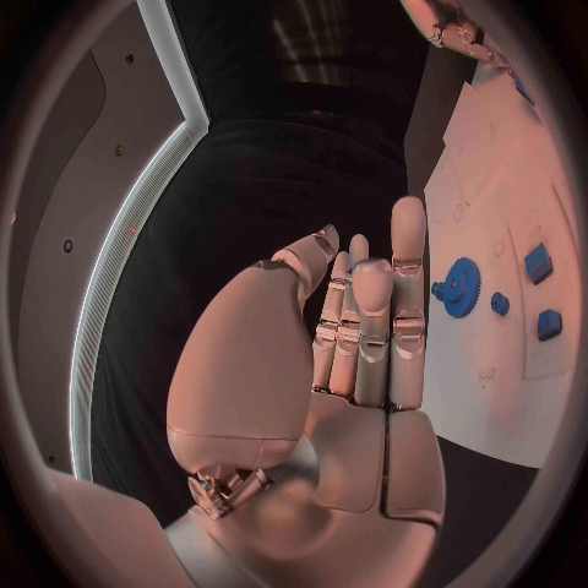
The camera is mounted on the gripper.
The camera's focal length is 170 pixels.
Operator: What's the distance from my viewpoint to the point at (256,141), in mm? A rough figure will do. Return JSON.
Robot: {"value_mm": 944}
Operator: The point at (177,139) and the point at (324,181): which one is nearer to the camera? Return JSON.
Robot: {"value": "point at (324,181)"}
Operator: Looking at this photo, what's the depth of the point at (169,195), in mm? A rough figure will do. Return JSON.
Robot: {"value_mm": 948}
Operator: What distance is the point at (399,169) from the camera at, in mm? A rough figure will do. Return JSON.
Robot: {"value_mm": 729}
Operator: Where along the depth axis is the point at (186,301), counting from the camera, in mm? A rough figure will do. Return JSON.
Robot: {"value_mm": 680}
